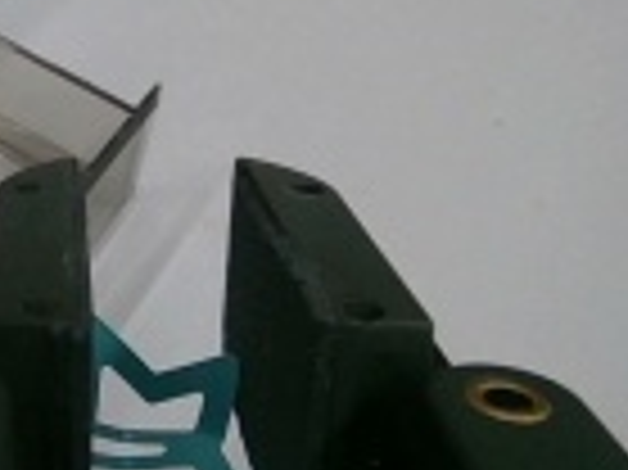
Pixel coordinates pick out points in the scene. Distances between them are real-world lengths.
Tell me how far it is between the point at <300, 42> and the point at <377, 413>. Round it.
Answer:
about 15 cm
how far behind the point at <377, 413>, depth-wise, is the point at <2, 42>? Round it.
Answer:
about 8 cm
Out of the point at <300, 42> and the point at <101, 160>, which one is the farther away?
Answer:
the point at <300, 42>
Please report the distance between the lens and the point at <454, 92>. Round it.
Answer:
about 22 cm
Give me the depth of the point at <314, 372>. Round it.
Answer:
about 8 cm
